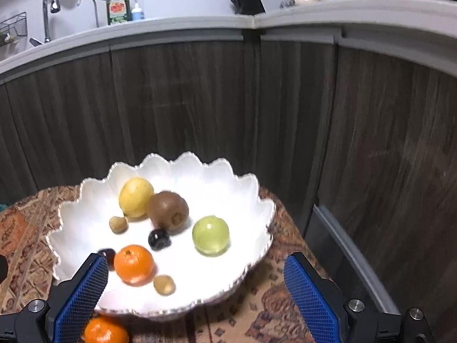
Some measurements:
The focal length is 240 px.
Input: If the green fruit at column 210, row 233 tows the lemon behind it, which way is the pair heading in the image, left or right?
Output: right
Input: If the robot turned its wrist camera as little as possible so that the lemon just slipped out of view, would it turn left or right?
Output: right
